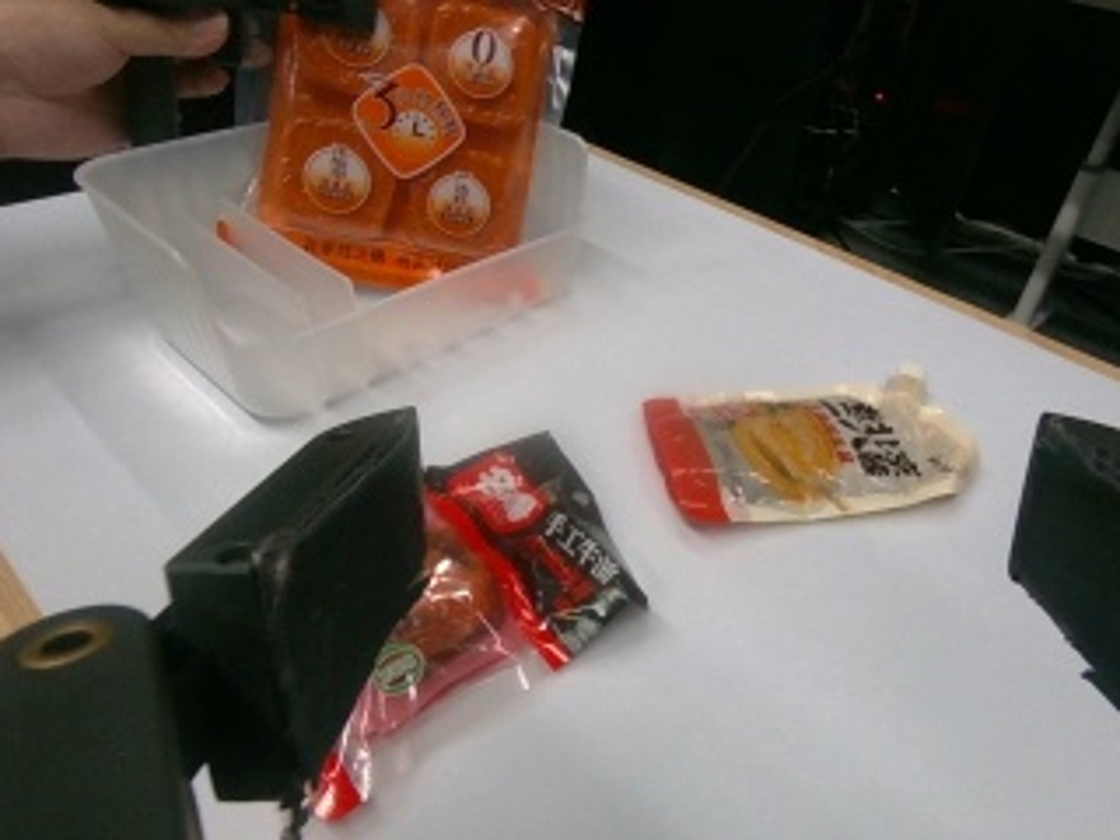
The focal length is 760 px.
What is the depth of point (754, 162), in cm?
174.5
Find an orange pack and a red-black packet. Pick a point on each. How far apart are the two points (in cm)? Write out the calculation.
Orange pack: at (404, 106), depth ~ 42.8 cm
Red-black packet: at (512, 498), depth ~ 32.9 cm
Difference in the image plane ~ 22.5 cm
Depth difference = 42.8 - 32.9 = 9.9 cm
Distance = sqrt(difference in the image plane**2 + depth difference**2) = sqrt(22.5**2 + 9.9**2) = 24.6 cm
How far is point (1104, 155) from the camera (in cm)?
148.9
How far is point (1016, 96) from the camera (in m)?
1.75
